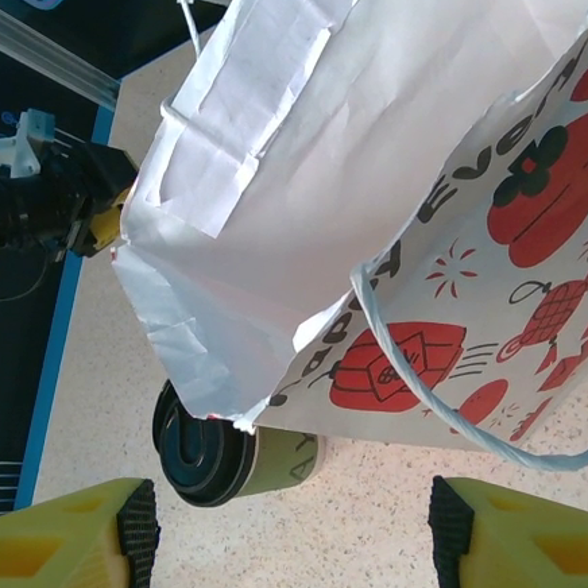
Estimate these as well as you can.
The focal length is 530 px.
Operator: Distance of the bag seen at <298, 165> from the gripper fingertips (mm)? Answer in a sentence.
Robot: The straight-line distance between the gripper tips and the bag seen at <298, 165> is 201 millimetres.
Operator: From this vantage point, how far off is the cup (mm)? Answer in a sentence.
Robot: Judging by eye, the cup is 355 millimetres from the camera.
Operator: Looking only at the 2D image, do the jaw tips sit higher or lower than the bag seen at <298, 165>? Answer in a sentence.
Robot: In the 2D image, the jaw tips appear lower than the bag seen at <298, 165>.
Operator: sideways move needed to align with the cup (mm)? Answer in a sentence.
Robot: For the fingers to line up with the cup, the hand should shift 47 millimetres left.
